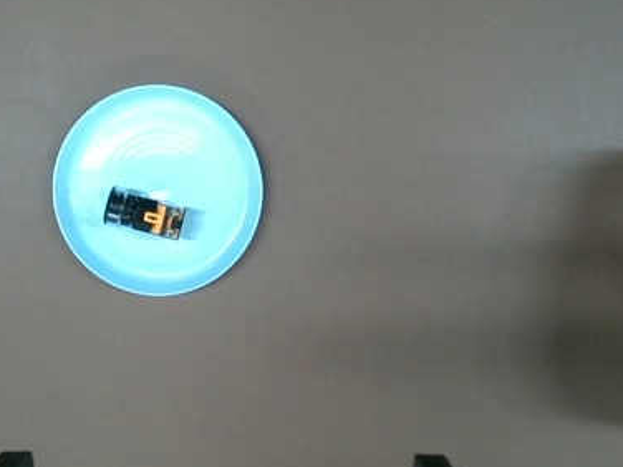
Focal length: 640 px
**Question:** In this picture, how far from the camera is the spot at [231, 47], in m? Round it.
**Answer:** 0.57 m

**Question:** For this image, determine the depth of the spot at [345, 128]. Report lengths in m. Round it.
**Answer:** 0.58 m

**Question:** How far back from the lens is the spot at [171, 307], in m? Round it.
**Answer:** 0.59 m

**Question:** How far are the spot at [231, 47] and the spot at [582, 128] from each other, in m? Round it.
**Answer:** 0.32 m

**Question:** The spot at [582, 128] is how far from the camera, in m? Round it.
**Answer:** 0.60 m

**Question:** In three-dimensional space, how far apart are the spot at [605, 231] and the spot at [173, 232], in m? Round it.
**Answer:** 0.39 m

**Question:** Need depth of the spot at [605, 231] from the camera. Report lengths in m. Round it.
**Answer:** 0.61 m

